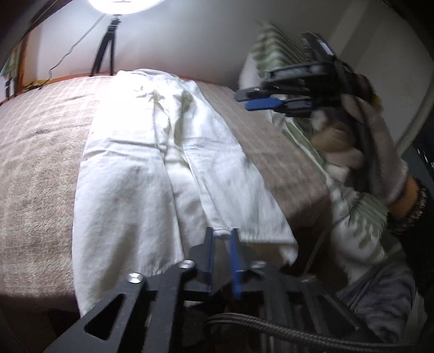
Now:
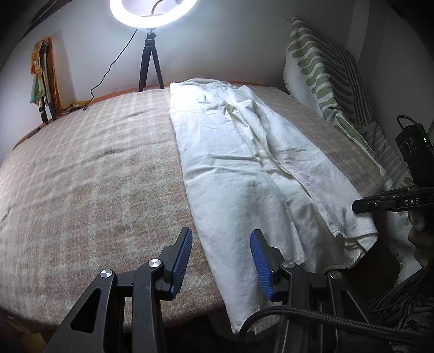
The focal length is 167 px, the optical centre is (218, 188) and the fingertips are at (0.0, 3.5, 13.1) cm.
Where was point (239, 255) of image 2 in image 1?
[89, 240]
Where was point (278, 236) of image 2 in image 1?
[150, 230]
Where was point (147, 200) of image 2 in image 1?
[49, 179]
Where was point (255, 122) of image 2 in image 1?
[175, 111]
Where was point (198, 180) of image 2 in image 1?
[89, 162]
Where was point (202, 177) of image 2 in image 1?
[92, 159]
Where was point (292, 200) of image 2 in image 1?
[181, 192]
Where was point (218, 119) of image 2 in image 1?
[140, 106]
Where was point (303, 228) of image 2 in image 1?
[189, 225]
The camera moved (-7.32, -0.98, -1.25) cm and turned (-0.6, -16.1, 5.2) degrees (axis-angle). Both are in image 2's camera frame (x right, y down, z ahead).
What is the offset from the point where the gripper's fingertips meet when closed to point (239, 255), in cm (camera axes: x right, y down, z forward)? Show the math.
In image 1: (89, 240)
Lens distortion: too large to triangulate
Estimated depth ≈ 12.0 cm
Right of the camera ≈ 1.6 cm
Down from the camera ≈ 5.1 cm
Offset = (right, down, depth) - fingertips = (1.6, 5.1, 12.0) - (0.0, 3.5, 13.1) = (1.6, 1.6, -1.1) cm
Between the fingers? maybe
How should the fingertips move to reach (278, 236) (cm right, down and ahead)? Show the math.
In image 1: (150, 230)
Lens distortion: too large to triangulate
Estimated depth ≈ 14.8 cm
Right of the camera ≈ 5.7 cm
Down from the camera ≈ 4.6 cm
Offset = (right, down, depth) - fingertips = (5.7, 4.6, 14.8) - (0.0, 3.5, 13.1) = (5.7, 1.1, 1.7) cm
Between the fingers? no
